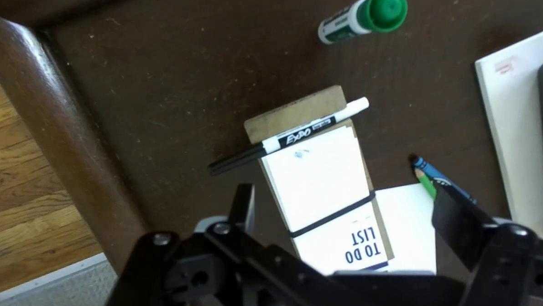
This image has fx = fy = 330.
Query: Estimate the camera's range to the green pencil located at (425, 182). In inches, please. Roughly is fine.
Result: 11
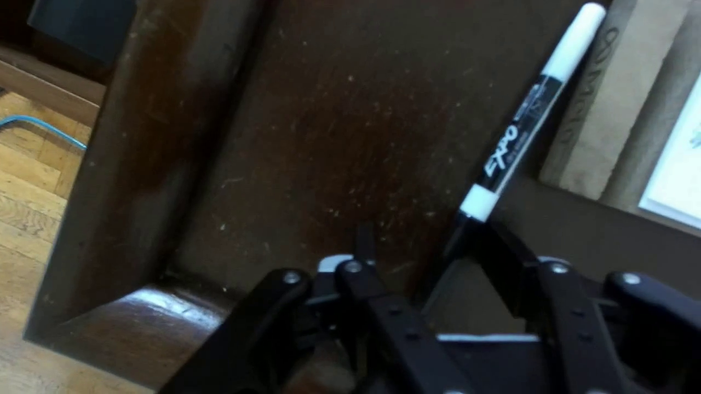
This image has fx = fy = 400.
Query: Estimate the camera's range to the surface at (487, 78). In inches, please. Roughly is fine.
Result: 6
